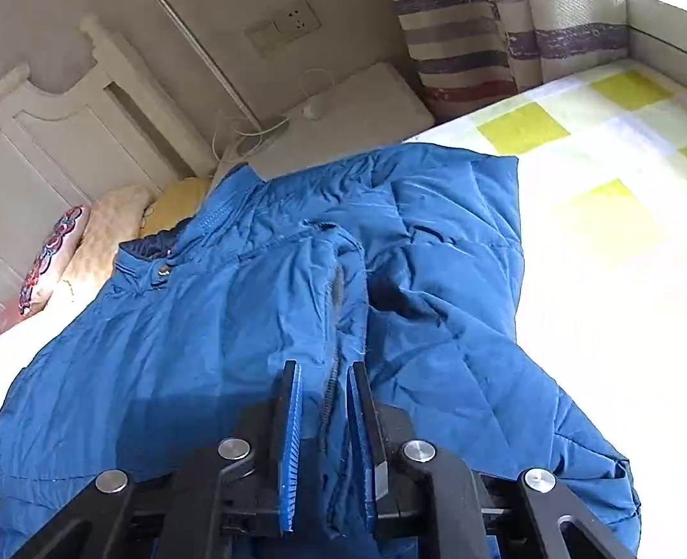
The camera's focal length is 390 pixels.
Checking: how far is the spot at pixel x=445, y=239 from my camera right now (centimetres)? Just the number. 17.1
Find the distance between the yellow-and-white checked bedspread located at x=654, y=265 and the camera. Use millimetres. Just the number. 149
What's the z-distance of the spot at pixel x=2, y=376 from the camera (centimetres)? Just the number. 39.6
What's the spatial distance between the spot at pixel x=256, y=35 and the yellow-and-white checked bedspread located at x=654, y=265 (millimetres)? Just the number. 957
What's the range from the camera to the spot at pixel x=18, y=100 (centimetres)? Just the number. 75.7
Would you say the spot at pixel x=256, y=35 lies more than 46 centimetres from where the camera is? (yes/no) Yes.
